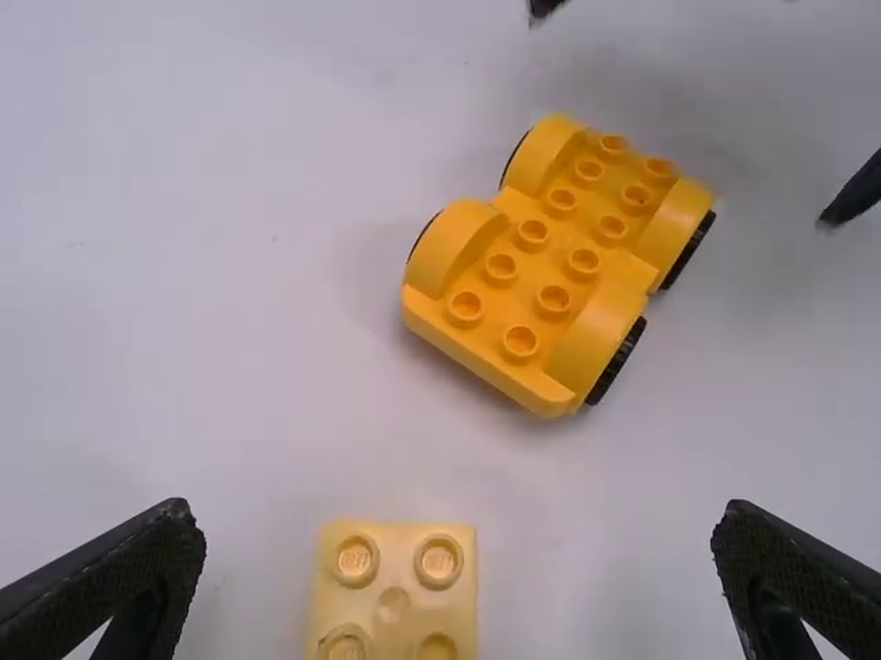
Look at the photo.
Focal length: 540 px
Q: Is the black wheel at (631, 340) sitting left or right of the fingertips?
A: right
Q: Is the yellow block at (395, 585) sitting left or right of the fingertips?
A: left
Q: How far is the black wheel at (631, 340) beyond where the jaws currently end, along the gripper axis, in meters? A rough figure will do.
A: 0.05 m
